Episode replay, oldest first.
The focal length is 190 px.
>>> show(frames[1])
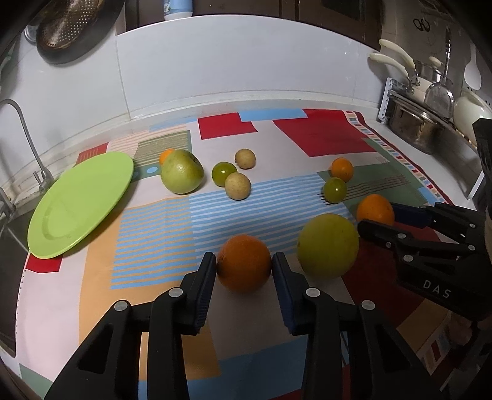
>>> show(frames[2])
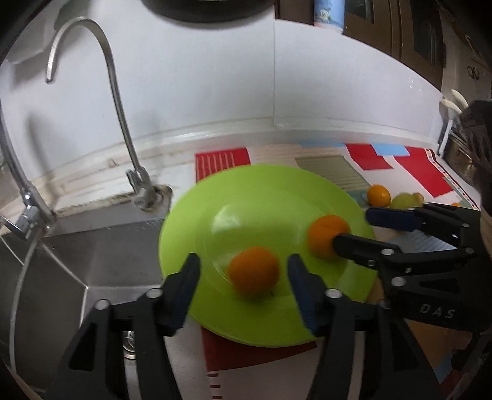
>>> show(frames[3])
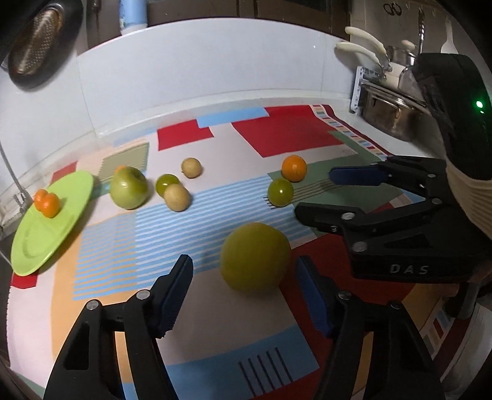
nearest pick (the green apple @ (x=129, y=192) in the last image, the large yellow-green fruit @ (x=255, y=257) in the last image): The large yellow-green fruit.
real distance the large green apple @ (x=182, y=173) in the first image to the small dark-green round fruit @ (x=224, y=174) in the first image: 1.8 in.
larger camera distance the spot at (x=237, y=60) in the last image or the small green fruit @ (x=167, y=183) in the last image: The spot at (x=237, y=60) in the last image.
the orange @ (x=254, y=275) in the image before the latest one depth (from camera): 5.1 in.
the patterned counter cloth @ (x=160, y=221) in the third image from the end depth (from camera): 7.2 in.
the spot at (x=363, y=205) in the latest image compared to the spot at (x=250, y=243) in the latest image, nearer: The spot at (x=250, y=243) in the latest image.
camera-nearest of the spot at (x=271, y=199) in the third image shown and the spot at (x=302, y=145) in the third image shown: The spot at (x=271, y=199) in the third image shown.
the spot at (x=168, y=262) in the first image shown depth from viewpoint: 6.0 in.
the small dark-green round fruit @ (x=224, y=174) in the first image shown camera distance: 8.1 in.
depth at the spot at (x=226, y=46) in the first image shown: 10.8 in.
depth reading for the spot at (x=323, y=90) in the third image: 17.1 in.
